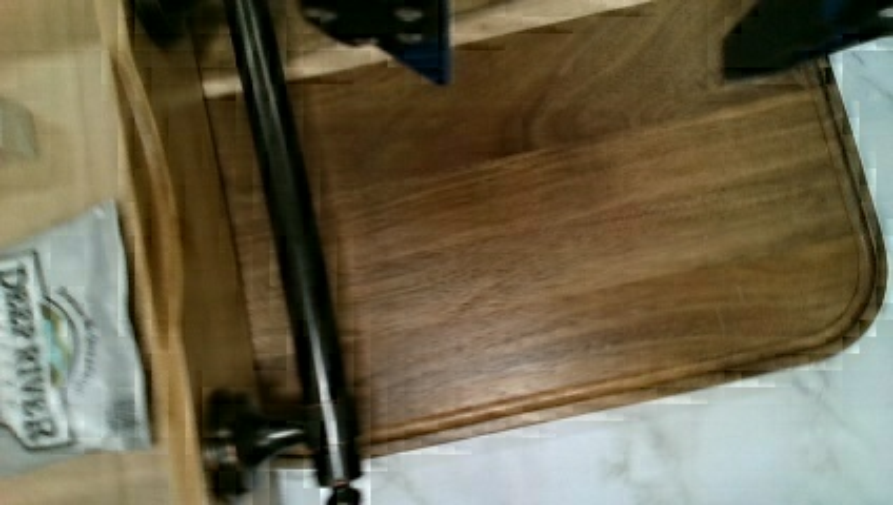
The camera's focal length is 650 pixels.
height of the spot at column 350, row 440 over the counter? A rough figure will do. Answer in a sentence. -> Relative to the counter, the height of the spot at column 350, row 440 is 8 centimetres.
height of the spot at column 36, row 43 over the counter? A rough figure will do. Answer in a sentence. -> Measured up from the counter, the spot at column 36, row 43 is at 2 centimetres.
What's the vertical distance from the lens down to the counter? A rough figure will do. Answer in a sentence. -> The camera is 38 centimetres above the counter.
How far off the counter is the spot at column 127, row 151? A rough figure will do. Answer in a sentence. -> The spot at column 127, row 151 is 11 centimetres above the counter.
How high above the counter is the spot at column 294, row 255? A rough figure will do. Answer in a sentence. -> Measured up from the counter, the spot at column 294, row 255 is at 8 centimetres.
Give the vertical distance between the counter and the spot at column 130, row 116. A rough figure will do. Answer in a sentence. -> Relative to the counter, the height of the spot at column 130, row 116 is 10 centimetres.
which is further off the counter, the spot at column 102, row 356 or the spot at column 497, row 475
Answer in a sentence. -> The one that's higher is the spot at column 102, row 356.
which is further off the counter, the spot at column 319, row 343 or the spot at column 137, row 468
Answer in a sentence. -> Of the spot at column 319, row 343 and the spot at column 137, row 468, the spot at column 319, row 343 is higher.
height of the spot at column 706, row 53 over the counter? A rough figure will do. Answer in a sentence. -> The spot at column 706, row 53 is 0 centimetres above the counter.
